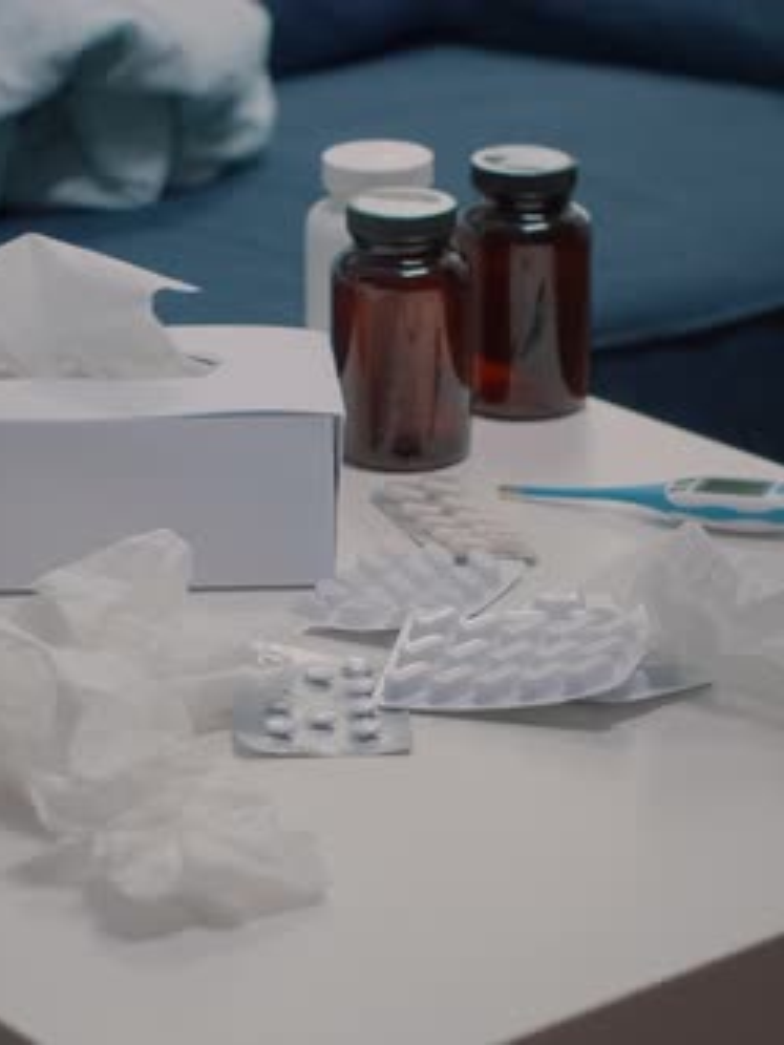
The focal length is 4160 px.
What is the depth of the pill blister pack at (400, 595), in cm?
146.5
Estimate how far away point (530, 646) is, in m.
1.39
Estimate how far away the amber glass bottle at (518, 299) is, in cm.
164.2
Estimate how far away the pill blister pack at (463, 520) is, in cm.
152.8
